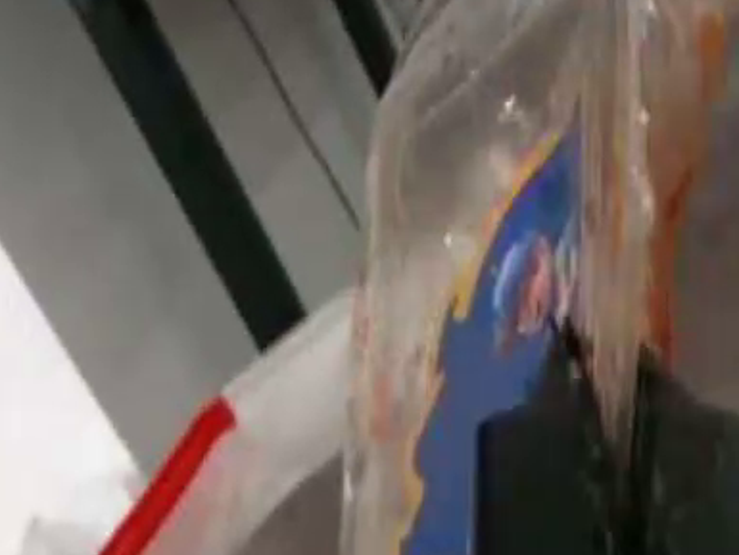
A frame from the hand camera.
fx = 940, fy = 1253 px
Operator: Now find how far the spot at pixel (546,398) is from the spot at pixel (18,18). I need it in inches. No need to be exact. Digits only.
Robot: 34
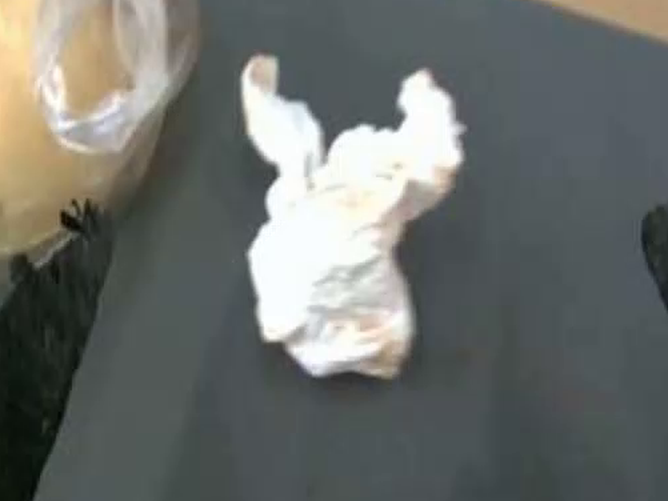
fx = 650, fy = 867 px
Operator: Now find how far the spot at pixel (600,367) is from the spot at pixel (551,253). I need it in inches. No need to be exact. Digits only.
Robot: 1
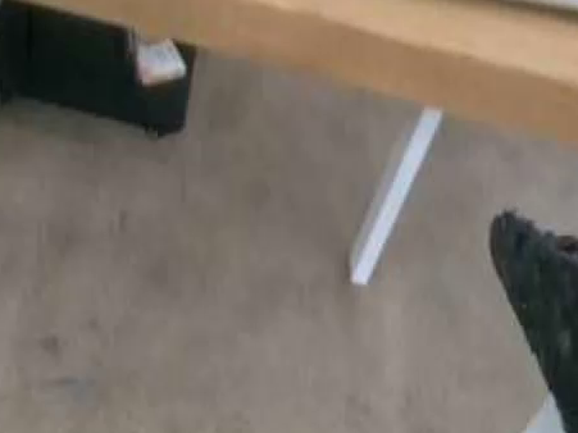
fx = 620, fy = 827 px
Operator: Now find how far the spot at pixel (10,299) is from the spot at pixel (463,393). I need it in inches. No need to be exact. Digits only.
Robot: 33
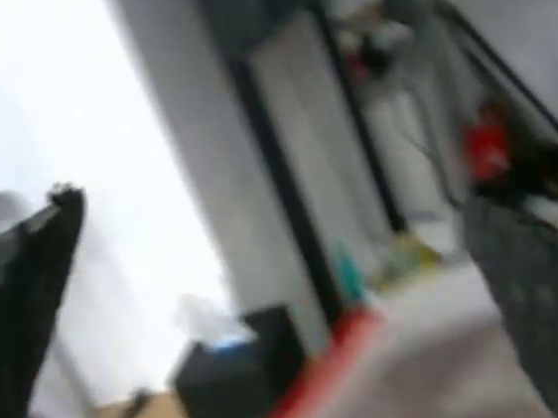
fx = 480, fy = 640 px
Operator: Now find how far the spot at pixel (70,51) is from the spot at pixel (267,386). I need it in inches. No need to be exact. Digits only.
Robot: 22
